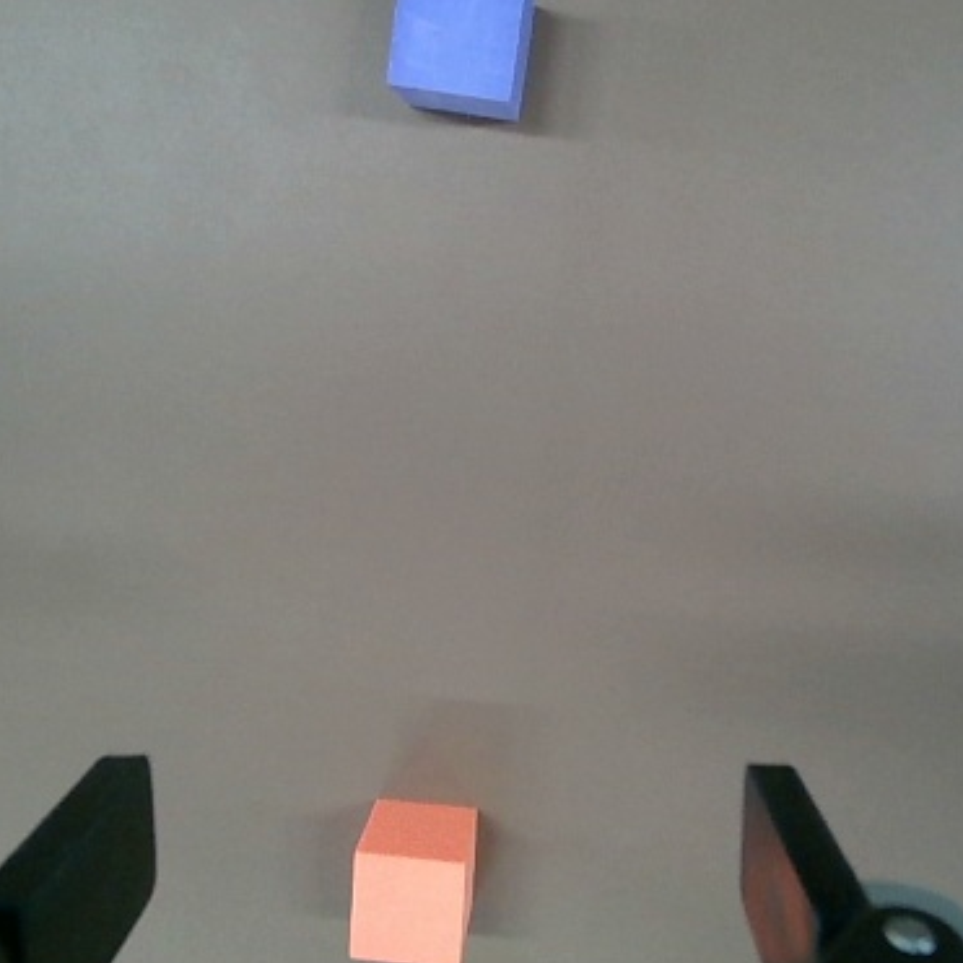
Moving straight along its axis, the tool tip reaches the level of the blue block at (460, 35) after 33 cm.
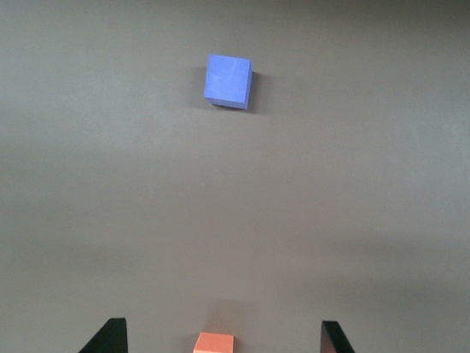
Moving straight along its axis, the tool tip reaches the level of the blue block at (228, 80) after 33 cm.
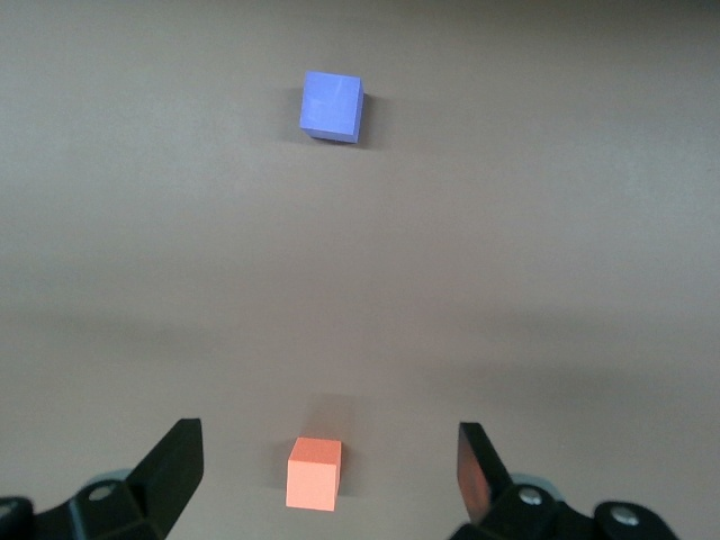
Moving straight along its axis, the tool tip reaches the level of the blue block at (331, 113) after 33 cm.
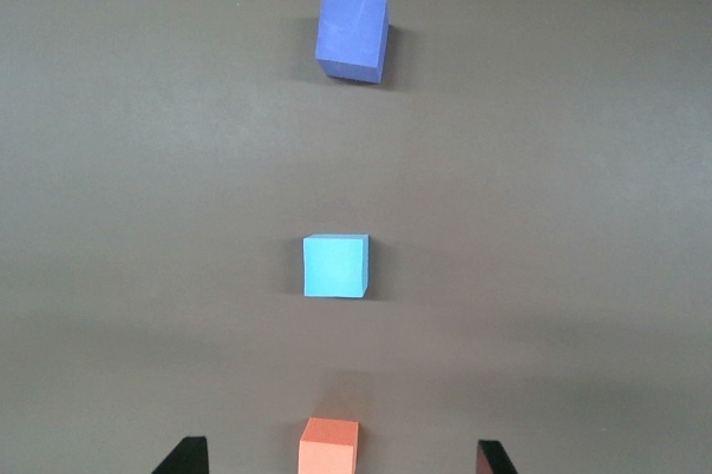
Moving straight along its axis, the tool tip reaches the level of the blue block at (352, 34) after 29 cm.
